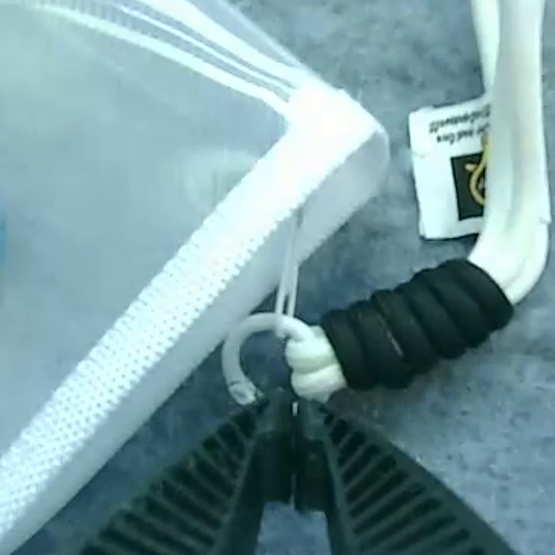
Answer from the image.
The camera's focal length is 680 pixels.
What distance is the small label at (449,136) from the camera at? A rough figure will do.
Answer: 15 cm
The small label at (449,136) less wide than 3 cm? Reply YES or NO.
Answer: YES
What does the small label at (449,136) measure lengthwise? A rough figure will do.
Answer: 3 cm
